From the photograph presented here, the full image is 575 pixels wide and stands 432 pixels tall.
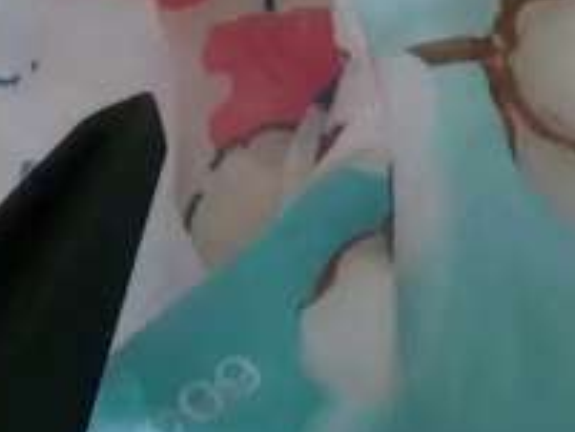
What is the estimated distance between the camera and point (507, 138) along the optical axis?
0.11 metres

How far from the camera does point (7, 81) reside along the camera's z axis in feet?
0.50

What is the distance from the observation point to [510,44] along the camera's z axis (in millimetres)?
112

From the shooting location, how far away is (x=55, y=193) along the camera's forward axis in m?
0.10

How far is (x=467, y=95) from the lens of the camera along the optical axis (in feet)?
0.37
